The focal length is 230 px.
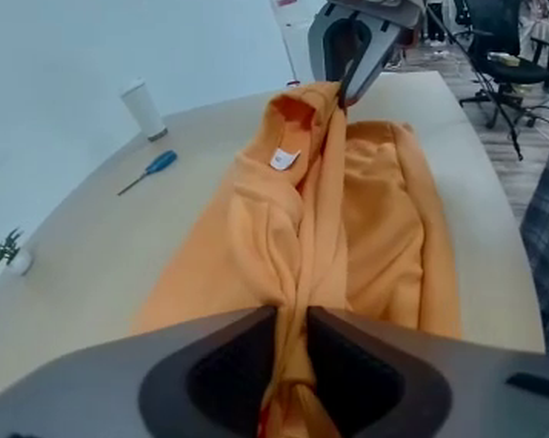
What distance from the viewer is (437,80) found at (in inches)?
15.22

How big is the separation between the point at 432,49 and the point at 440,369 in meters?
4.726

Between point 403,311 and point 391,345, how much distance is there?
92 mm

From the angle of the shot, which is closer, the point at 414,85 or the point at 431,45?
the point at 414,85

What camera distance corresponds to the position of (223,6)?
1.085 meters

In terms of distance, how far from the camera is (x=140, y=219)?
358mm

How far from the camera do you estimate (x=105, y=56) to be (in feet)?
2.048

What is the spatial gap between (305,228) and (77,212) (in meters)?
0.616

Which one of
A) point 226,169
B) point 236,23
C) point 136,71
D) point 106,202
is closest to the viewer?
point 226,169

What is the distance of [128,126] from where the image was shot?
772 millimetres

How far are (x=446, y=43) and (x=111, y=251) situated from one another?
5.334 meters

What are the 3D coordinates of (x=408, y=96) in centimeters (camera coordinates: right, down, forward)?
(25.8, -23.5, 37.0)

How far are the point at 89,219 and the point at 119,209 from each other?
3.95 inches

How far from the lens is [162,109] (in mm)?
896

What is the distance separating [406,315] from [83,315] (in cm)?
35.6

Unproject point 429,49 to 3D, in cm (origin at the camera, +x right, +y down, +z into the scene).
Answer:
(260.4, -281.1, 282.1)

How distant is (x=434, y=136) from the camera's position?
0.270m

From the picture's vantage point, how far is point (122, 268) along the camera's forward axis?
287mm

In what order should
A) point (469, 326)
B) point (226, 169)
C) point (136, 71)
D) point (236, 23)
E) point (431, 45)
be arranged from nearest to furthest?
point (469, 326), point (226, 169), point (136, 71), point (236, 23), point (431, 45)

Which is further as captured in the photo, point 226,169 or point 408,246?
point 226,169

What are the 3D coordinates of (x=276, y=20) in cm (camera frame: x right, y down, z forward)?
(-0.7, -176.0, 164.4)

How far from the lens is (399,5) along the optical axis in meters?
0.155

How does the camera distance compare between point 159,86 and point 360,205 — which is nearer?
point 360,205
